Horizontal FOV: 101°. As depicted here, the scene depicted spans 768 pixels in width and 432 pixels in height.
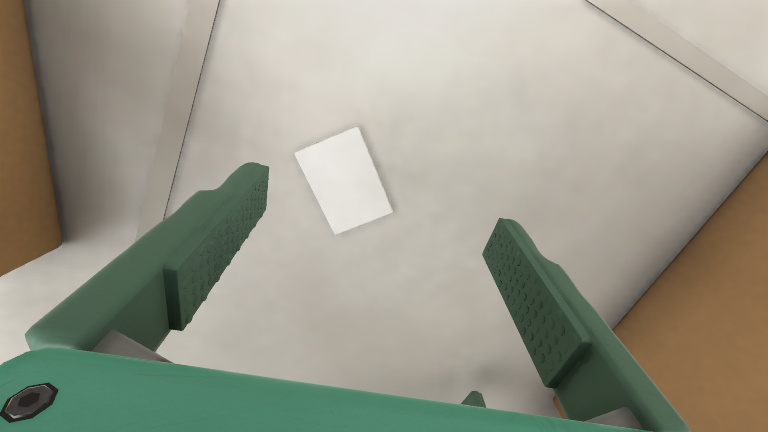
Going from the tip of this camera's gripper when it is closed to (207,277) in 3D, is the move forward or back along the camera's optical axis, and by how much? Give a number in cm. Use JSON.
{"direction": "back", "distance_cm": 5.3}

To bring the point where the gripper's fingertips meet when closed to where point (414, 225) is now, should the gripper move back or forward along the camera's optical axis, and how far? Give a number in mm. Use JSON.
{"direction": "forward", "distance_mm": 106}

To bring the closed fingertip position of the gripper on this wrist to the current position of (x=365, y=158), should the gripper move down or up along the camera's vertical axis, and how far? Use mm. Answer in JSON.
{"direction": "up", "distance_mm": 40}

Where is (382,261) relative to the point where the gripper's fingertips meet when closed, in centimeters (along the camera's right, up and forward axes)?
(-0.1, -3.9, 11.6)

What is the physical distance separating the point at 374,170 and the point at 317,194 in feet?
0.151

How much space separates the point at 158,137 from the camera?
0.717 feet

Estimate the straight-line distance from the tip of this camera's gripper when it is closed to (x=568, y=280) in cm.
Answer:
7.7

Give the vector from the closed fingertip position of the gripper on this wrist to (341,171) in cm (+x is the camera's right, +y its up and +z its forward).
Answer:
(-3.1, 3.1, 8.5)

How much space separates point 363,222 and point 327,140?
0.219 feet

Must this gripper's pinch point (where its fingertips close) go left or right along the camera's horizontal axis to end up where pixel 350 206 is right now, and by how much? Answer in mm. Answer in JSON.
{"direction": "left", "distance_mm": 25}

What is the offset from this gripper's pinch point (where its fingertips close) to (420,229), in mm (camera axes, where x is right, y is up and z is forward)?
(29, -12, 108)

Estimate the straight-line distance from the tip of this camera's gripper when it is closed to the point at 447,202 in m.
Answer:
0.113

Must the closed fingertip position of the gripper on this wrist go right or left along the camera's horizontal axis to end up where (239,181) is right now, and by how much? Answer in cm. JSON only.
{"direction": "left", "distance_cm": 5.3}

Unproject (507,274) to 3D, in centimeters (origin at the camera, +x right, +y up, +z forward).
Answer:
(5.1, -2.4, 13.1)

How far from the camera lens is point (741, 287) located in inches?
8.90

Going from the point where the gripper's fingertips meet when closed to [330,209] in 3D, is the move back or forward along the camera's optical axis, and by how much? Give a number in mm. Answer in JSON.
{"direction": "forward", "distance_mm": 95}

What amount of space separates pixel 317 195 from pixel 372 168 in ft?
0.150

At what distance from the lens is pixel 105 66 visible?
0.202m

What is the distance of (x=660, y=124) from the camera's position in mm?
234

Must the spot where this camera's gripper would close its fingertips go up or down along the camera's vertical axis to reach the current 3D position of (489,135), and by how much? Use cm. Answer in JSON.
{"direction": "up", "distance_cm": 5.7}
